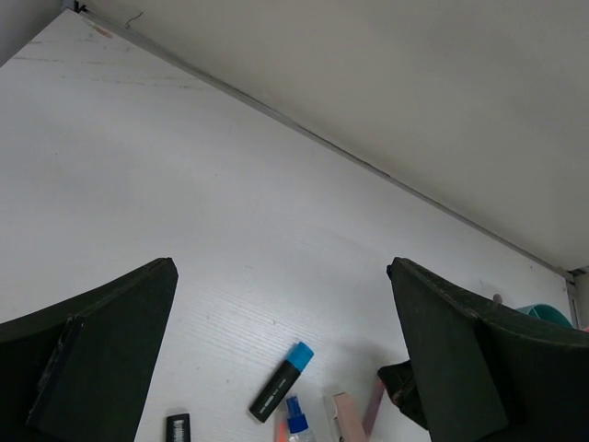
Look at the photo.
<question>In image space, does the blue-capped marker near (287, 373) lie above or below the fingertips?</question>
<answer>Below.</answer>
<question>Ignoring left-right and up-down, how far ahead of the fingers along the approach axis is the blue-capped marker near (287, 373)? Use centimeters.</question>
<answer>Approximately 5.8 centimeters.</answer>
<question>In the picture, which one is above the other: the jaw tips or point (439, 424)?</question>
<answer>The jaw tips.</answer>
